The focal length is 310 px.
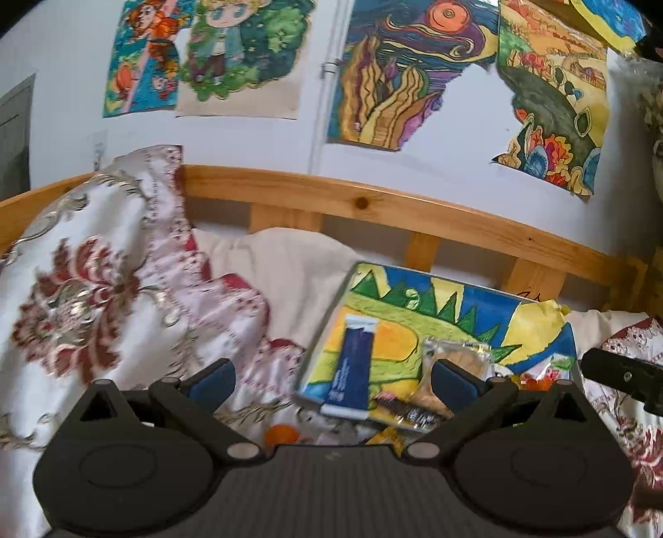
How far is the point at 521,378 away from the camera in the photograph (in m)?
0.304

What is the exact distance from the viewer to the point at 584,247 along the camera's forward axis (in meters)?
0.409

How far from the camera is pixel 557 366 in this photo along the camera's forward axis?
29.4 centimetres

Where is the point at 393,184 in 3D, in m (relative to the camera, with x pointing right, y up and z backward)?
(0.101, 0.175, -0.494)

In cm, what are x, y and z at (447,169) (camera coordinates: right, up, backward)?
(19.3, 20.1, -46.8)

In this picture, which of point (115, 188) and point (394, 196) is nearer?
point (115, 188)

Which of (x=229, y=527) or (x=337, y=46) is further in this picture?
(x=337, y=46)

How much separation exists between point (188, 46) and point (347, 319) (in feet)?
1.974

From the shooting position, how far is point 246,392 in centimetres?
32.4

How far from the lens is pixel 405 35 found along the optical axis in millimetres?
374

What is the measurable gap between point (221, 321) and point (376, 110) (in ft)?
1.315

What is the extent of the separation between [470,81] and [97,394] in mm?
582

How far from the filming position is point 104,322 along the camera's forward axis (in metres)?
0.251

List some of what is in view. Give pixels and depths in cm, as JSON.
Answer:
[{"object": "wooden bed rail", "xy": [373, 207], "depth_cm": 45.0}, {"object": "patterned red-and-white bedspread", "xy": [104, 282], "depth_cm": 26.0}, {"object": "dark blue snack packet", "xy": [352, 364], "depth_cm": 33.6}, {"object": "colourful drawing", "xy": [452, 306], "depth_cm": 43.8}]

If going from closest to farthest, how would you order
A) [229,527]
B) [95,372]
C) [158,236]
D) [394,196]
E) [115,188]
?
1. [229,527]
2. [95,372]
3. [115,188]
4. [158,236]
5. [394,196]

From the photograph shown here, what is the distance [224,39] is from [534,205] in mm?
652

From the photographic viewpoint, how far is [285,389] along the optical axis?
1.106 ft

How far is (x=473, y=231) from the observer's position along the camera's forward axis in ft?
1.437
